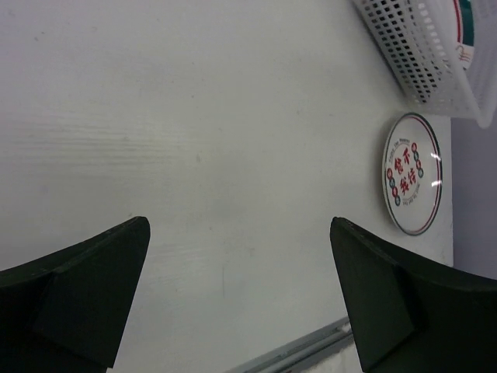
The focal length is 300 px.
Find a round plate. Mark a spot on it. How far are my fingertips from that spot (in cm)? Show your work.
Where the fingertips would meet: pixel (238, 224), depth ≈ 14.9 cm
Round plate: pixel (411, 157), depth ≈ 50.6 cm
Forward = object depth − fingertip depth = 50.6 − 14.9 = 35.7 cm
Right of the fingertips ≈ 27.7 cm
Down from the fingertips ≈ -7.2 cm
Distance = √(forward² + right² + down²) = √(35.7² + 27.7² + (-7.2)²) = 45.8 cm
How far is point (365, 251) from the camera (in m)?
0.107
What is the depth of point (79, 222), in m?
0.214
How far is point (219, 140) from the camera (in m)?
0.283
